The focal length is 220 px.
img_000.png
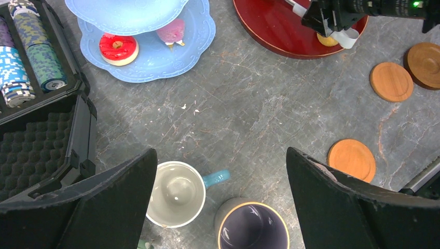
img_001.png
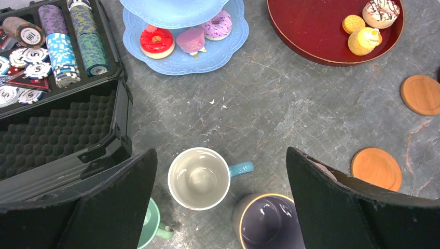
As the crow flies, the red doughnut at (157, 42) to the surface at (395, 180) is 50.9 cm.
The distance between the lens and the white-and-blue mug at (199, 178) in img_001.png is 38.8 cm.
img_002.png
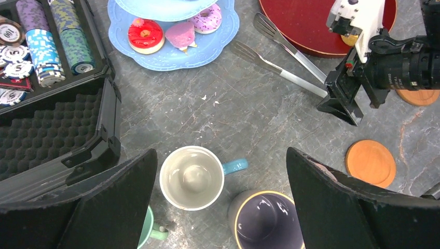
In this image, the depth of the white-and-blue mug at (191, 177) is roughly 38.0 cm.
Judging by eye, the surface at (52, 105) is 35.6 cm from the camera.
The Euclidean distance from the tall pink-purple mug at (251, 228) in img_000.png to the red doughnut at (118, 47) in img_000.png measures 39.5 cm.
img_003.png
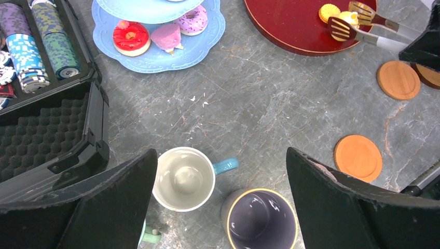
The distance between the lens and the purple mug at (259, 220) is 36.2 cm.
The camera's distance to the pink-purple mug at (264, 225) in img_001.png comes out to 36.4 cm.
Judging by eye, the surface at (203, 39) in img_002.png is 44.9 cm from the camera.
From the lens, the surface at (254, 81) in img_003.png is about 44.5 cm away.
